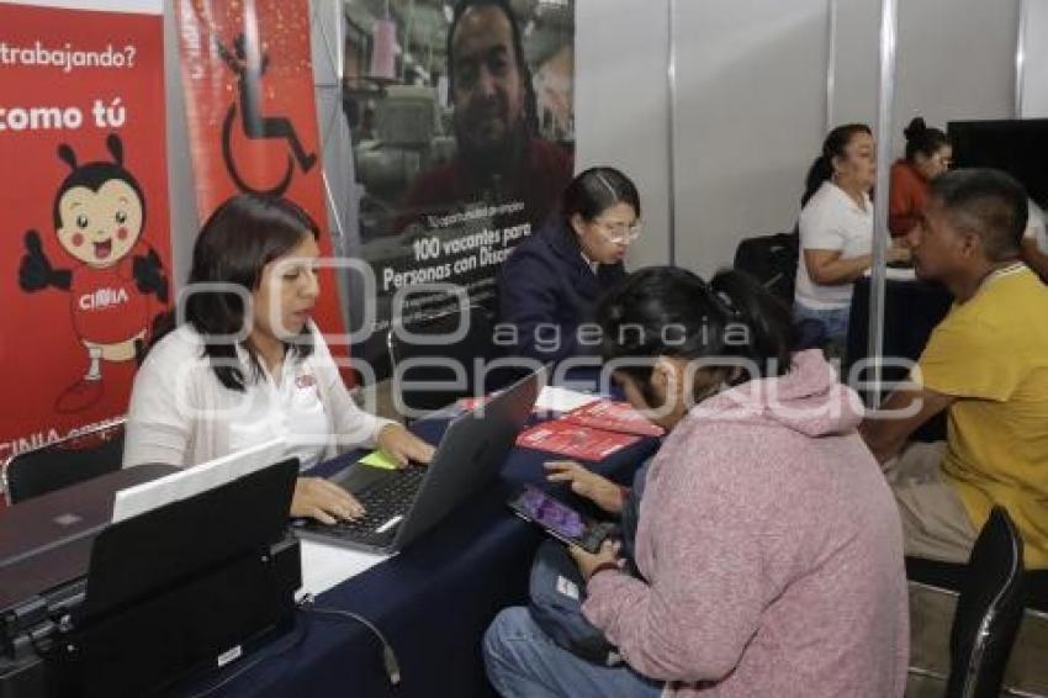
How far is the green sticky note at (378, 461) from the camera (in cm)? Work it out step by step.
Edges: (361, 457), (398, 467)
True size ≈ 7.1 cm
Apparent size = √((398 - 361)² + (467 - 457)²) = 38 px
Focal length ≈ 980 px
Distance = focal length × true size / apparent size = 980 × 7.1 / 38 = 183.1 cm
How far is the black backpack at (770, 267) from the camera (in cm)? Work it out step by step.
Edges: (792, 231), (792, 304)
True size ≈ 31.2 cm
Apparent size = 304 - 231 = 73 px
Distance = focal length × true size / apparent size = 980 × 31.2 / 73 = 418.8 cm
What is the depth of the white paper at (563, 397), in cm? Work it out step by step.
Edges: (538, 395), (600, 399)
True size ≈ 14.6 cm
Apparent size = √((600 - 538)² + (399 - 395)²) = 62 px
Distance = focal length × true size / apparent size = 980 × 14.6 / 62 = 230.8 cm
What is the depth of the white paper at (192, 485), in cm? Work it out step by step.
Edges: (113, 508), (292, 445)
True size ≈ 19.9 cm
Apparent size = √((292 - 113)² + (508 - 445)²) = 190 px
Distance = focal length × true size / apparent size = 980 × 19.9 / 190 = 102.6 cm
